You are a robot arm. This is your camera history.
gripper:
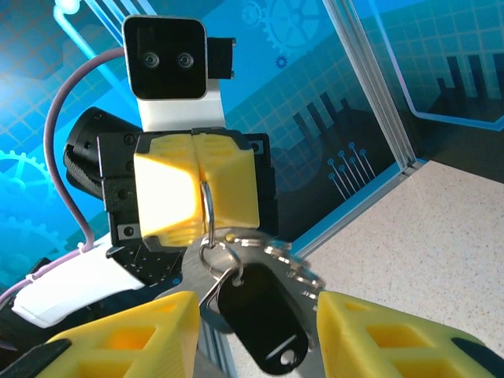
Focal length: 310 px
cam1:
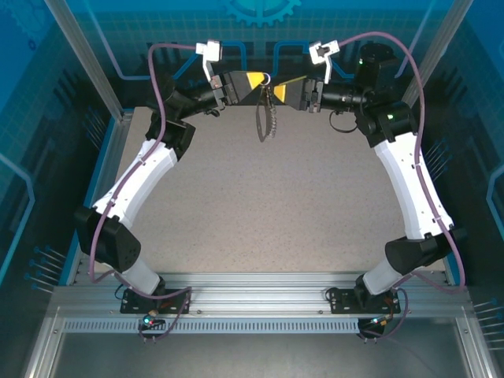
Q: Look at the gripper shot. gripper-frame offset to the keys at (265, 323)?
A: right 3 mm, then down 18 mm, then forward 9 mm
